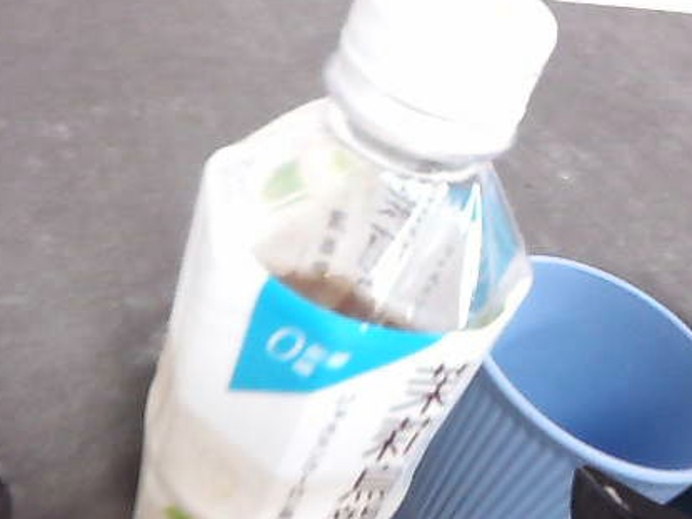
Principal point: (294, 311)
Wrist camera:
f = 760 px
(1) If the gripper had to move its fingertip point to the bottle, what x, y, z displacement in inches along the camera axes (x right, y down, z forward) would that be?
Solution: (0.4, -1.4, 0.1)
